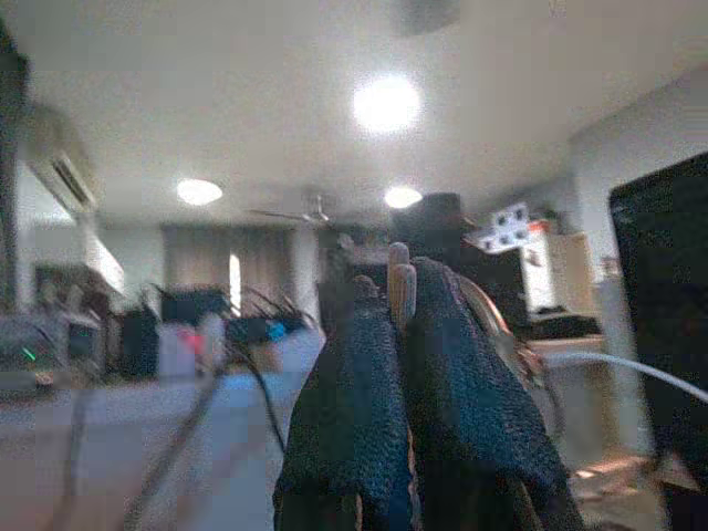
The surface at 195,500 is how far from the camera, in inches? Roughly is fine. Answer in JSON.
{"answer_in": 18}

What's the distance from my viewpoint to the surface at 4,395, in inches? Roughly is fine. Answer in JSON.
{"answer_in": 15}

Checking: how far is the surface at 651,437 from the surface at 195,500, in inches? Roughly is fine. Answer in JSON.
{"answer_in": 21}

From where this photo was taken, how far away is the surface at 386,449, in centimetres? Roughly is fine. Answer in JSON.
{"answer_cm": 6}

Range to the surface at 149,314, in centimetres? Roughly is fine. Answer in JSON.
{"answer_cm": 52}

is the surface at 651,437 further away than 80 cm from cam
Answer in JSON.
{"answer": false}

